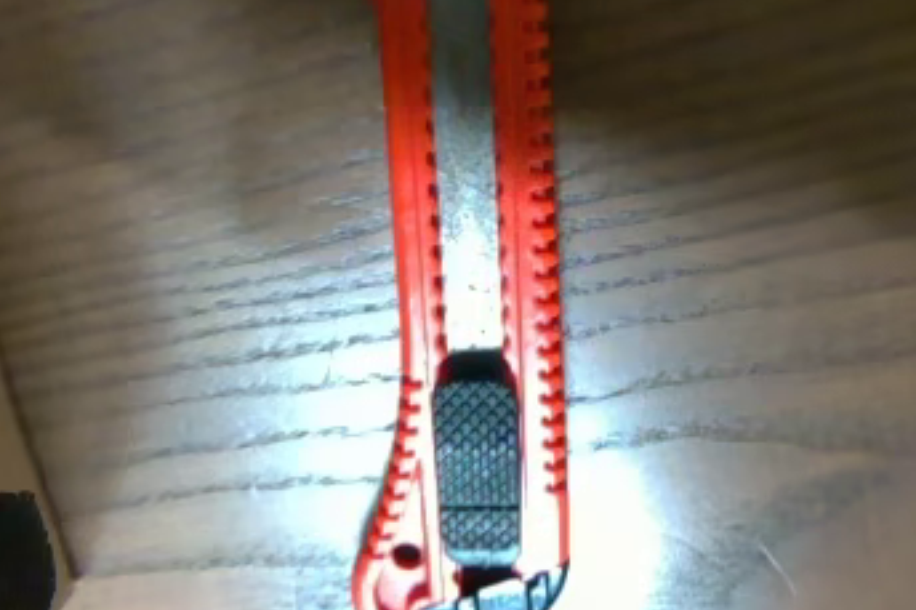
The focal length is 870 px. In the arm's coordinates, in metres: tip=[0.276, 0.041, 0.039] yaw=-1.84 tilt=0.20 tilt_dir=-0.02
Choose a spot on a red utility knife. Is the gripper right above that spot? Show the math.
Red utility knife: pixel (464, 550)
Where the gripper would land: (474, 402)
Error right in the picture ≈ -0.001 m
Error up in the picture ≈ -0.028 m
Picture right, in the arm's axes = (cos(yaw), sin(yaw)) = (cos(-1.84), sin(-1.84)) = (-0.266, -0.964)
Picture up, in the arm's axes = (-sin(yaw), cos(yaw)) = (0.964, -0.266)
Move = error right × picture right + error up × picture up = -0.001 × (-0.266, -0.964) + (-0.028) × (0.964, -0.266) = (-0.027, 0.008) m
Goal = tip + move = (0.276, 0.041) + (-0.027, 0.008) = (0.249, 0.049) m
Distance to move = √((-0.027)² + 0.008²) = 0.028 m
Lined up (within 0.02 m)? 0.028 ≥ 0.02, so no
